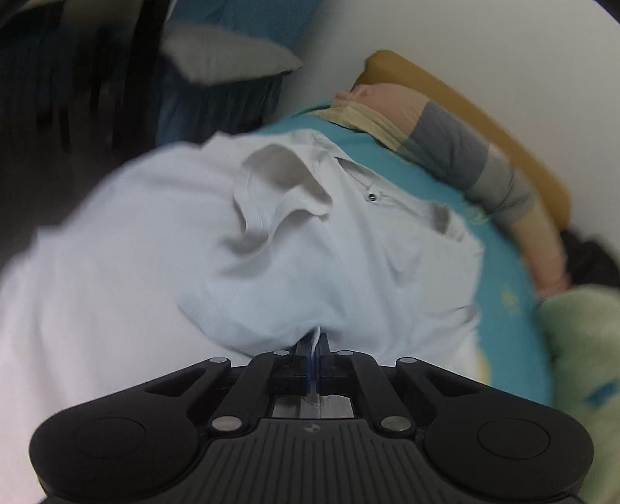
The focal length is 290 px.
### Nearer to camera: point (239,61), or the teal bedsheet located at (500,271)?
The teal bedsheet located at (500,271)

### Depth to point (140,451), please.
4.7 centimeters

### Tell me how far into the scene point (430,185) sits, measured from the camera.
43.6 centimeters

